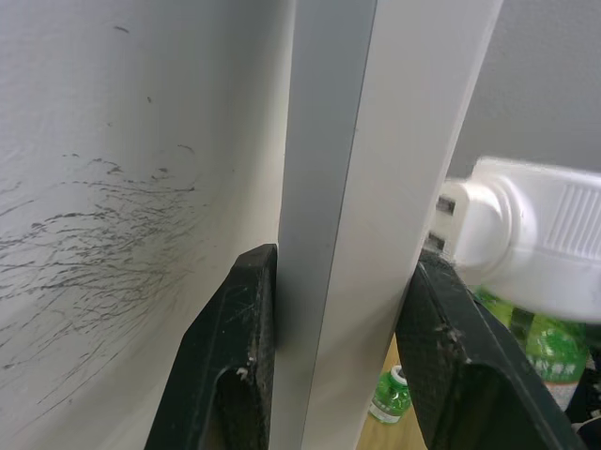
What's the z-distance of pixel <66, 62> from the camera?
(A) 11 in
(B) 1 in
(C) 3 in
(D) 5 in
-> C
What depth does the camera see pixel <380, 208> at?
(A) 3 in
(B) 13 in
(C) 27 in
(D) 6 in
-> A
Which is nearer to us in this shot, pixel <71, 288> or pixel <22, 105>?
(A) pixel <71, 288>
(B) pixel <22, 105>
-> B
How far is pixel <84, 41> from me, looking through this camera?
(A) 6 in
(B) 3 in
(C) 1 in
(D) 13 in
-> B
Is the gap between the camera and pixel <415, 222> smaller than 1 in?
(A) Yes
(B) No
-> B
